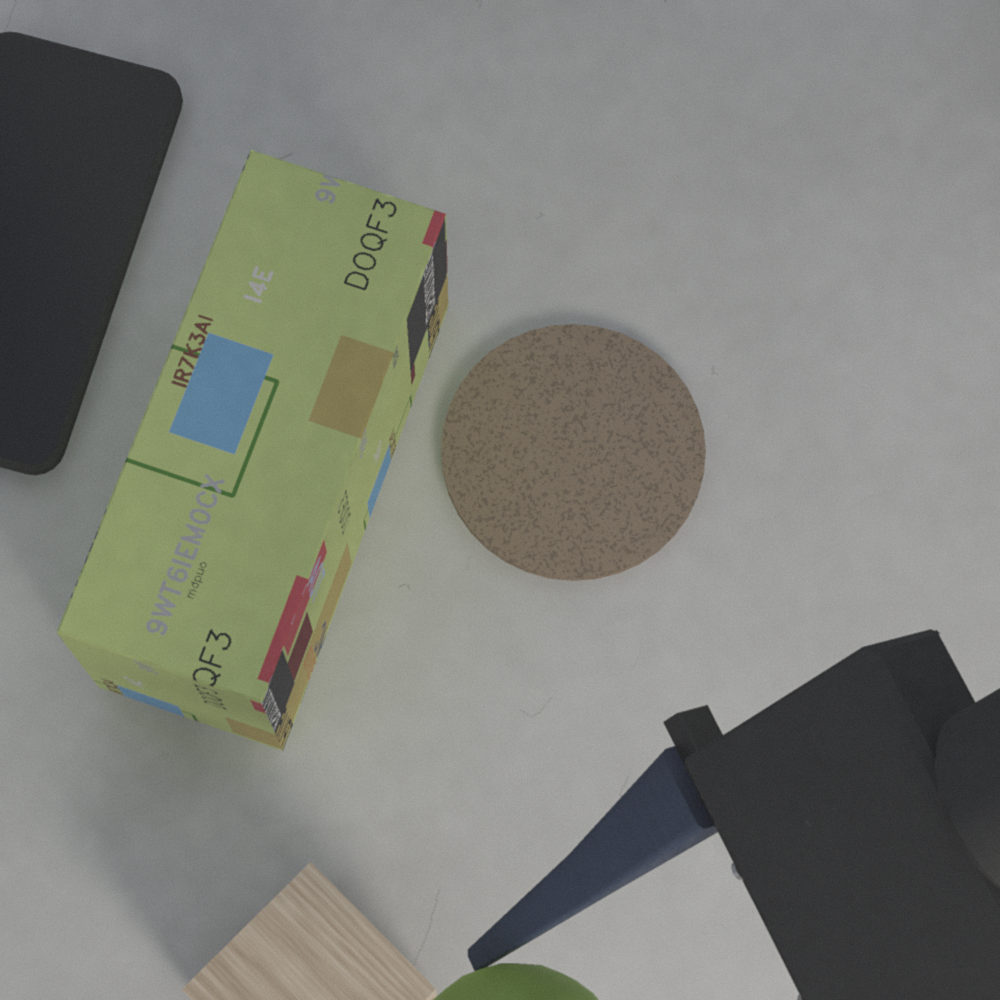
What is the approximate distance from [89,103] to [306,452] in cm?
19.0

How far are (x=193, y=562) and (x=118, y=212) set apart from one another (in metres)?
0.169

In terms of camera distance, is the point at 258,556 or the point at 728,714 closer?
the point at 258,556

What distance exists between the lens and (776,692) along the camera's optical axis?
0.815m

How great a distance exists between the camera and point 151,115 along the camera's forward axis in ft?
2.815

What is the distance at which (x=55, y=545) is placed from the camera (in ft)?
2.708

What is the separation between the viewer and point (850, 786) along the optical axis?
0.553 m

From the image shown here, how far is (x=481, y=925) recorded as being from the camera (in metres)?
0.794

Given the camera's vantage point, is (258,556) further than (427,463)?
No

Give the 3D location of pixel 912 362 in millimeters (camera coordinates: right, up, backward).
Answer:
(143, 48, -846)

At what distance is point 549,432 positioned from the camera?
0.834 metres

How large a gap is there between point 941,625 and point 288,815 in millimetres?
227

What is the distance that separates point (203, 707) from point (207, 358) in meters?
0.111

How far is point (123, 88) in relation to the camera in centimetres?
86.1

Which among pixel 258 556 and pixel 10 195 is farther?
pixel 10 195

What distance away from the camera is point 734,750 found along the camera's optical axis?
0.573m

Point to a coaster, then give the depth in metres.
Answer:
(573, 452), 0.832 metres

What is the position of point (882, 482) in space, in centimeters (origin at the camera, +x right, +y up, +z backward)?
(13.0, 0.6, -83.5)
